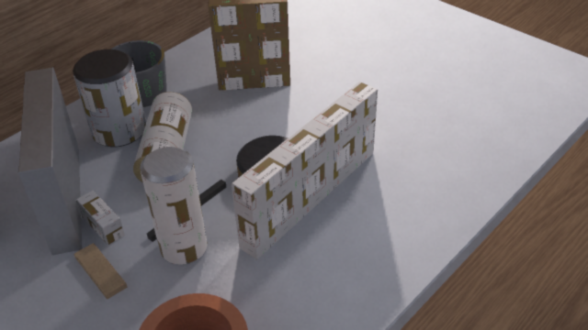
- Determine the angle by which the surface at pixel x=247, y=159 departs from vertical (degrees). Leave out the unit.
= 90
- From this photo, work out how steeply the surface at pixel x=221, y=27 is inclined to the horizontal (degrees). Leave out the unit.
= 90
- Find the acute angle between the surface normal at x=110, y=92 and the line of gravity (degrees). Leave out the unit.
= 90
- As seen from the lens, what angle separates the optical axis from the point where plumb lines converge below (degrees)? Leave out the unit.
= 47
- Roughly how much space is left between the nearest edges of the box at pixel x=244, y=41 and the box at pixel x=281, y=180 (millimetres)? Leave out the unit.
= 158
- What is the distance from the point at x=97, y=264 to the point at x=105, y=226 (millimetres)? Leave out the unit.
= 42
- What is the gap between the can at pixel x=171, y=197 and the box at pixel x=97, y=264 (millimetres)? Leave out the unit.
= 50
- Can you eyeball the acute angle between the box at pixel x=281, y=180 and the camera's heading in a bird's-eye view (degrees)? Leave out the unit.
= 41
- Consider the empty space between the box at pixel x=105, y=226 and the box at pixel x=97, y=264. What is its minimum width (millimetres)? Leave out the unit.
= 12
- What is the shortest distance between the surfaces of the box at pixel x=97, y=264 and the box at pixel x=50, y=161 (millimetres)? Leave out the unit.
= 7
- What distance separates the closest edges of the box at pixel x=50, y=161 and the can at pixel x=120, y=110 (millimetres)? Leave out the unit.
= 21
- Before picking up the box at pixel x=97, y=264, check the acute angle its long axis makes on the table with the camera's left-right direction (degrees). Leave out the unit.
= 51
